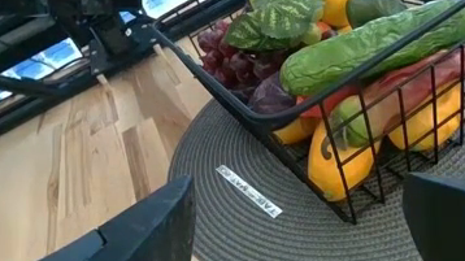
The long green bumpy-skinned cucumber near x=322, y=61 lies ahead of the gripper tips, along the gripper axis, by 7 inches.
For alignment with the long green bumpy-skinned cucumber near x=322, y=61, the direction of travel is right.
